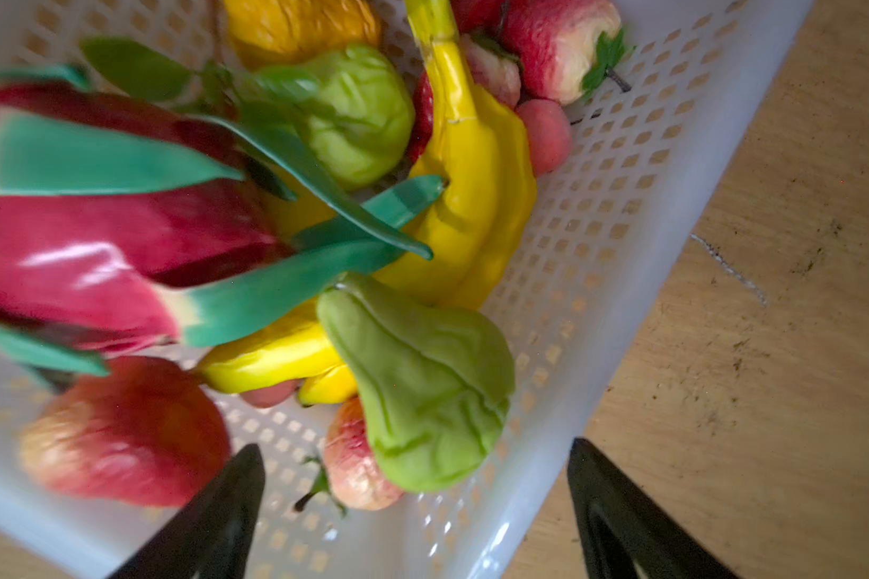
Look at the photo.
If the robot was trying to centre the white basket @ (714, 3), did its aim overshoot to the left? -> yes
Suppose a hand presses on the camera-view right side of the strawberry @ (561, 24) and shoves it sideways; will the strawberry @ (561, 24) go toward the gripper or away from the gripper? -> toward the gripper
